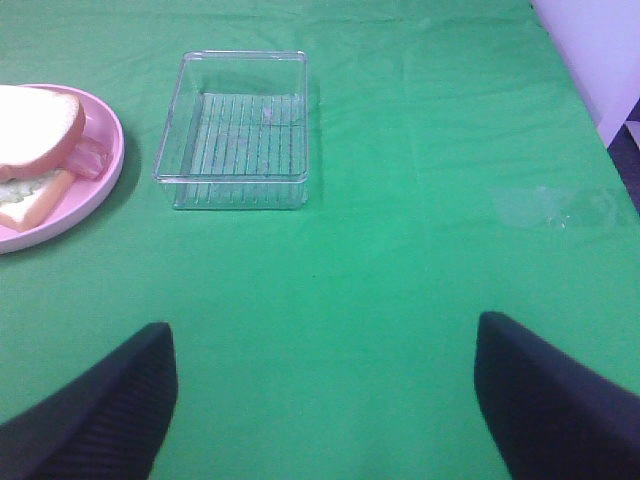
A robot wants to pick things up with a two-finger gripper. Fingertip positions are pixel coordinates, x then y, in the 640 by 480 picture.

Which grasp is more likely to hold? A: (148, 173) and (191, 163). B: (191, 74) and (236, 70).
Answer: A

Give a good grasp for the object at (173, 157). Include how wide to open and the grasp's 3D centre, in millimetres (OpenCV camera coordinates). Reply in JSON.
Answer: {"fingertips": [[160, 137], [195, 136]], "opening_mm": 34, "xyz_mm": [-141, -85, 497]}

